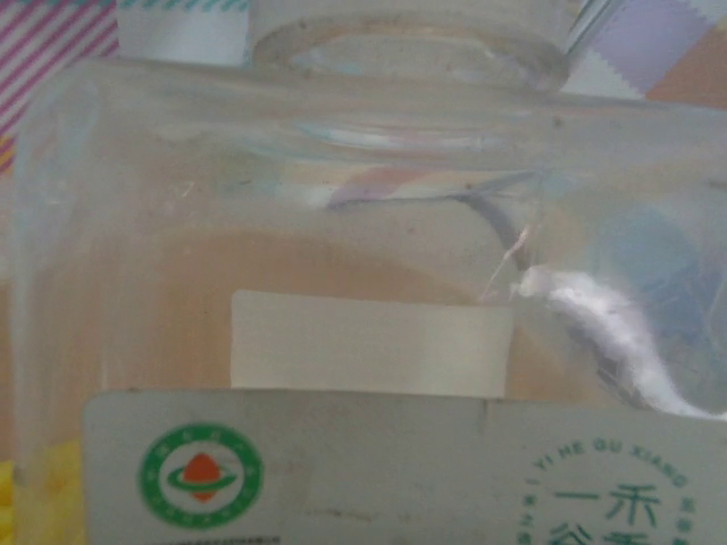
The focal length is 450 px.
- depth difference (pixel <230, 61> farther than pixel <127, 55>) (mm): 47
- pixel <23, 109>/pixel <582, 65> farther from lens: pixel <582, 65>
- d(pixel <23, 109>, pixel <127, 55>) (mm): 73
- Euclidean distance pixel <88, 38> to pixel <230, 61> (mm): 97
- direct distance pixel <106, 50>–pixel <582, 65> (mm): 546
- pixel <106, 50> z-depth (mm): 276
